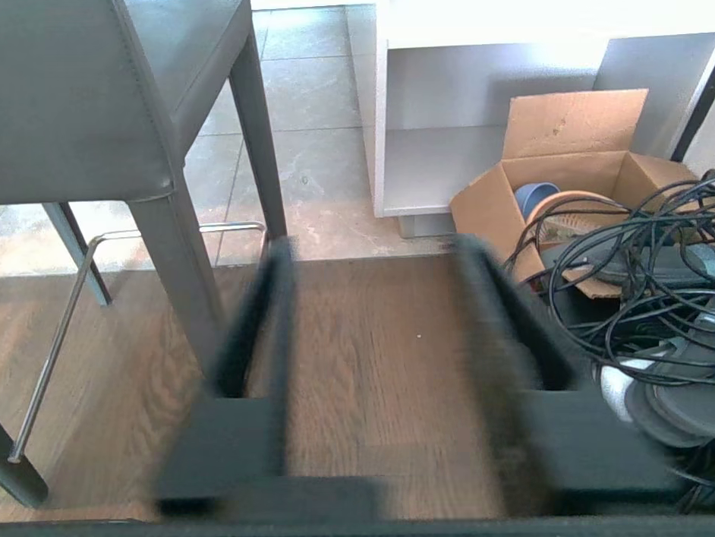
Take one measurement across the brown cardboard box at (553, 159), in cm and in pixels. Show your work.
True span ≈ 35.9 cm
Edge pixels: (452, 200), (635, 128)
Span in the image = √((635 − 452)² + (200 − 128)²) = 197 px
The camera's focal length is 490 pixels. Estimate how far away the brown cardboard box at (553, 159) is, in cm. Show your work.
Depth = focal length × true span ÷ span in the image = 490 × 35.9 ÷ 197 = 89.3 cm
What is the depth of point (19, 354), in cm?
94.7
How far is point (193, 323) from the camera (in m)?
0.485
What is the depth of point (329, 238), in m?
1.154
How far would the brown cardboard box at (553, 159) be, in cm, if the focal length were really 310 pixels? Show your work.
Depth = focal length × true span ÷ span in the image = 310 × 35.9 ÷ 197 = 56.5 cm
